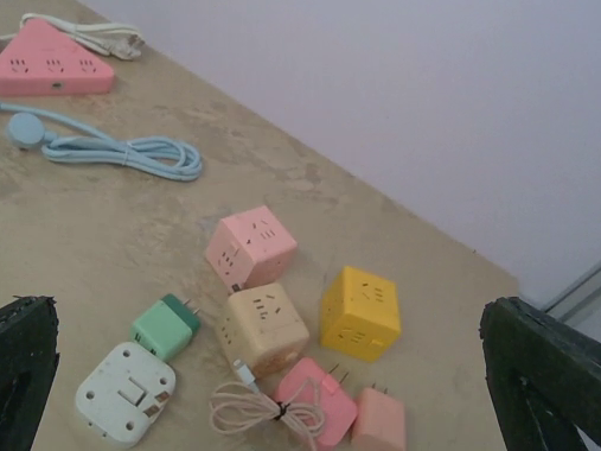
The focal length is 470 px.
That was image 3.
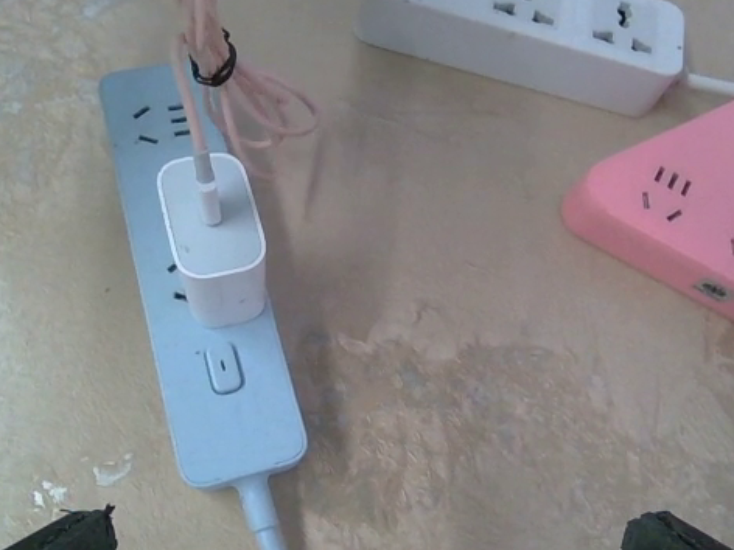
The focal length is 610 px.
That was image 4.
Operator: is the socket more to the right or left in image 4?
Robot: right
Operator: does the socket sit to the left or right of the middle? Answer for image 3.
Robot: left
